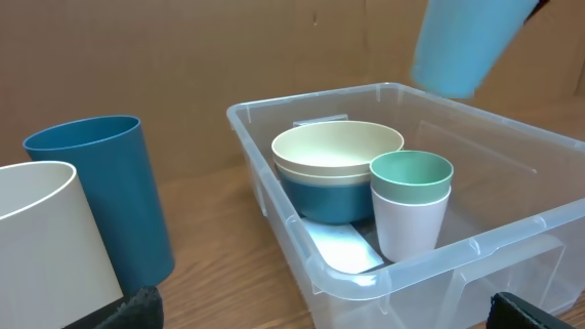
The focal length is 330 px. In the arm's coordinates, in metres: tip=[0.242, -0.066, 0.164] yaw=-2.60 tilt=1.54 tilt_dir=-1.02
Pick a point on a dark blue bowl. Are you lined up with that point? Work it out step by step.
Dark blue bowl: pixel (327, 200)
Where the gripper would land if lowered straight down: below the picture
Gap right in the picture ≈ -0.007 m
Gap up in the picture ≈ 0.260 m
Picture right, in the arm's axes = (cos(yaw), sin(yaw)) = (cos(-2.60), sin(-2.60)) = (-0.857, -0.516)
Picture up, in the arm's axes = (-sin(yaw), cos(yaw)) = (0.516, -0.857)
Move = gap right × picture right + gap up × picture up = -0.007 × (-0.857, -0.516) + 0.260 × (0.516, -0.857) = (0.140, -0.219) m
New position = tip + move = (0.242, -0.066) + (0.140, -0.219) = (0.382, -0.285) m
Distance to move = √(0.140² + (-0.219)²) = 0.260 m
Lined up (within 0.02 m)? 0.260 ≥ 0.02, so no
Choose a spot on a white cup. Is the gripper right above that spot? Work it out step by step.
White cup: pixel (410, 231)
Where the gripper would land if lowered straight down: below the picture
Gap right in the picture ≈ 0.071 m
Gap up in the picture ≈ 0.186 m
Picture right, in the arm's axes = (cos(yaw), sin(yaw)) = (cos(-2.60), sin(-2.60)) = (-0.857, -0.516)
Picture up, in the arm's axes = (-sin(yaw), cos(yaw)) = (0.516, -0.857)
Move = gap right × picture right + gap up × picture up = 0.071 × (-0.857, -0.516) + 0.186 × (0.516, -0.857) = (0.035, -0.196) m
New position = tip + move = (0.242, -0.066) + (0.035, -0.196) = (0.277, -0.262) m
Distance to move = √(0.035² + (-0.196)²) = 0.199 m
Lined up (within 0.02 m)? 0.199 ≥ 0.02, so no
